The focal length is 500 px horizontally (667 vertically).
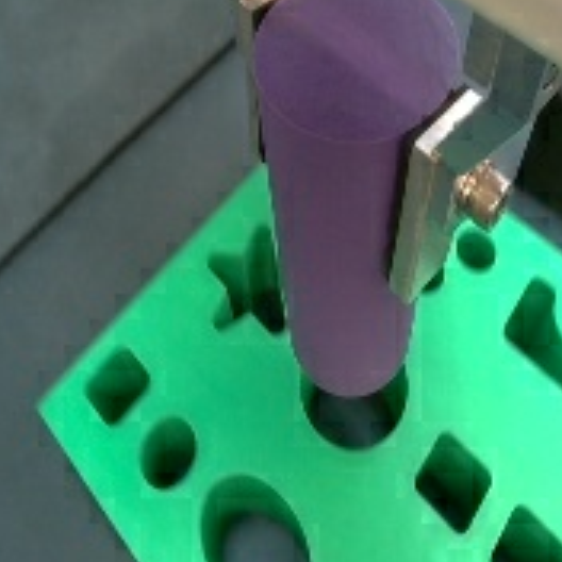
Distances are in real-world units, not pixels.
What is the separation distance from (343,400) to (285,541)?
6.6 centimetres

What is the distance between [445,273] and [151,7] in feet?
0.909

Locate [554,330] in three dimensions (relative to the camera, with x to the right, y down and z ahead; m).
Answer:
(0.142, 0.019, 0.250)

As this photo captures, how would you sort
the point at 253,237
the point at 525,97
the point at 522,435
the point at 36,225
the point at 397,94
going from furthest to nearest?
the point at 36,225 > the point at 253,237 > the point at 522,435 > the point at 397,94 > the point at 525,97

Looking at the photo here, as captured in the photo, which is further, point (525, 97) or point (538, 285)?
point (538, 285)

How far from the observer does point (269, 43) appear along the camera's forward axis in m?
0.124

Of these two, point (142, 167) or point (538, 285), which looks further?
point (142, 167)

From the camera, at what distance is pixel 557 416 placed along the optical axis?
0.741ft

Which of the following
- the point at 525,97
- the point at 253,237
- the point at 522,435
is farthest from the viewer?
the point at 253,237

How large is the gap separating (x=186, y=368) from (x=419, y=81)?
6.86 inches

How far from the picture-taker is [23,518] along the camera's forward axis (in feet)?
0.907

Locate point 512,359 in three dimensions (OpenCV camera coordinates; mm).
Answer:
(115, 29, 240)

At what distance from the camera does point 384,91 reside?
11.3 cm

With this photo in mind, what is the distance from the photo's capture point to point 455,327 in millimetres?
251

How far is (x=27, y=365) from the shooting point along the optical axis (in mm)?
318

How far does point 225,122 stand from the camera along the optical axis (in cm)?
39.9

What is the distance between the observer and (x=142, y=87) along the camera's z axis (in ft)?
1.303

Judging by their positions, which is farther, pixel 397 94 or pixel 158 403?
pixel 158 403

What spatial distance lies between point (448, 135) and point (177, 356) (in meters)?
0.184

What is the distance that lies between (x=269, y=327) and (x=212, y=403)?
0.255 feet

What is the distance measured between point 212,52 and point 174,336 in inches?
9.33

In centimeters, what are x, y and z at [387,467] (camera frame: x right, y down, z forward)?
(4.9, 6.4, 22.3)

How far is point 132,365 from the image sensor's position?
27.0cm
